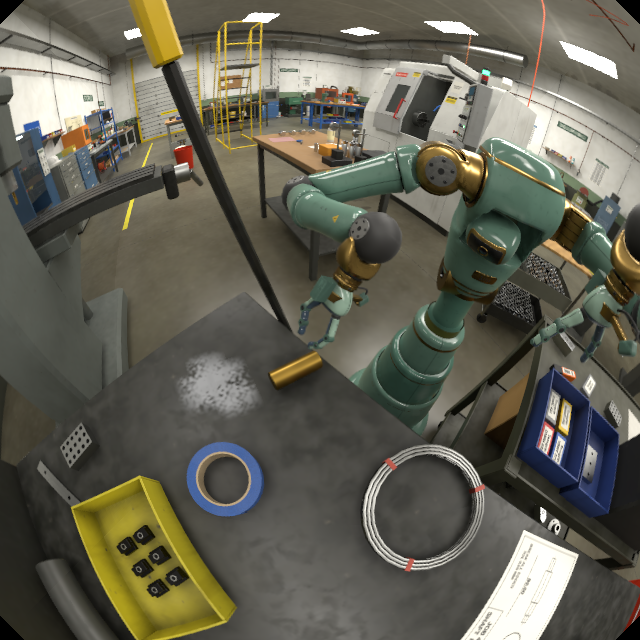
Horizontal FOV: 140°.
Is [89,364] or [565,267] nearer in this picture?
[89,364]

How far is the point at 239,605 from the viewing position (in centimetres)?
19.4

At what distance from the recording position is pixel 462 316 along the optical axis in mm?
630

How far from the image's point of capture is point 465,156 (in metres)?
0.34

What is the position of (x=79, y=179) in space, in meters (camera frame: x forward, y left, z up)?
(2.305, 3.559, 2.079)

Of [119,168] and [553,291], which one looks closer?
[553,291]

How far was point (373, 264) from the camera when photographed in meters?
0.33

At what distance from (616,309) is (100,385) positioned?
1.85 m

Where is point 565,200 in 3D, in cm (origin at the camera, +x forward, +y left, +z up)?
(31.1, -47.7, 23.2)

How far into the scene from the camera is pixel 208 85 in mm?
6745

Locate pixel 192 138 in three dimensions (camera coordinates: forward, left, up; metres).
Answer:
(0.196, 0.127, 0.181)

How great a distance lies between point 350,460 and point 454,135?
284.6 centimetres

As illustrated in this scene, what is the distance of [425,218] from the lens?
278.2 centimetres

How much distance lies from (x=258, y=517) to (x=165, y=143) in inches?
381.21

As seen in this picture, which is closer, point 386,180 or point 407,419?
point 386,180

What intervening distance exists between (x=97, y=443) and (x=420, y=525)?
55.4 centimetres

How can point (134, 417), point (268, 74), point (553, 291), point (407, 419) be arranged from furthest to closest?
point (268, 74) → point (553, 291) → point (407, 419) → point (134, 417)

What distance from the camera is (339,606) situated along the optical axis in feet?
0.67

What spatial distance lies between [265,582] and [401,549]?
19.9 cm

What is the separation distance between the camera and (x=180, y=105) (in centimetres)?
16.2

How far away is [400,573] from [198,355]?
50.7 centimetres

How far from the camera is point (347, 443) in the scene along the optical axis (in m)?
0.38

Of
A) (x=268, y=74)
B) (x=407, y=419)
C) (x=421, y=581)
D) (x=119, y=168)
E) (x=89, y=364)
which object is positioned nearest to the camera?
(x=421, y=581)
